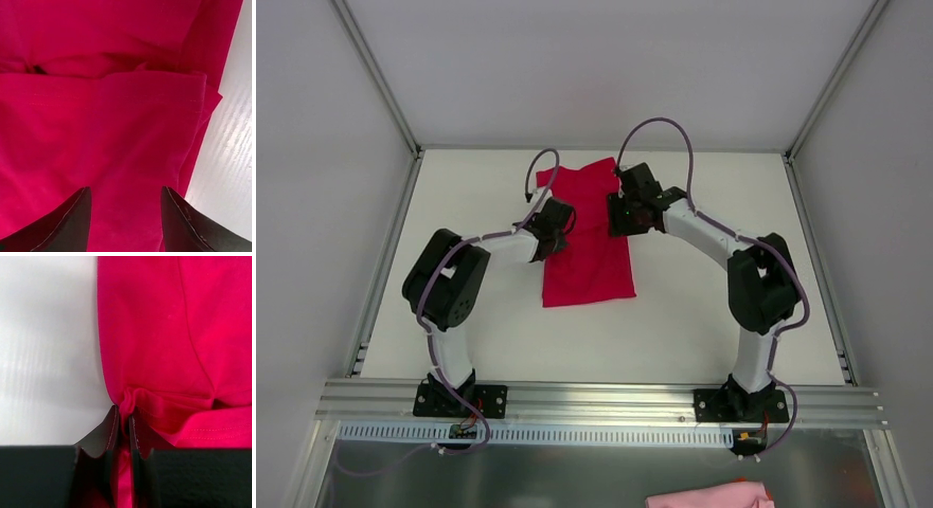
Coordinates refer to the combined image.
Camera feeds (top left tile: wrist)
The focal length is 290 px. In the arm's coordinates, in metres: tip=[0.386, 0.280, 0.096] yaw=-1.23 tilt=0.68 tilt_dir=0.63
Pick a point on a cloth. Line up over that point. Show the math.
Cloth: at (74, 126)
Where the gripper would land: (144, 160)
Offset right in the image ≈ -0.058 m
Offset up in the image ≈ 0.024 m
Image right, in the arm's axes = (cos(yaw), sin(yaw)) = (cos(-1.23), sin(-1.23)) = (0.334, -0.942)
Image up, in the arm's axes = (-sin(yaw), cos(yaw)) = (0.942, 0.334)
Move = offset right × image right + offset up × image up = -0.058 × (0.334, -0.942) + 0.024 × (0.942, 0.334) = (0.003, 0.063) m
New position = tip + move = (0.386, 0.280) + (0.003, 0.063) = (0.389, 0.343) m
Length of the move = √(0.003² + 0.063²) = 0.063 m
Lined up before the move (within 0.02 m)? 0.063 ≥ 0.02, so no
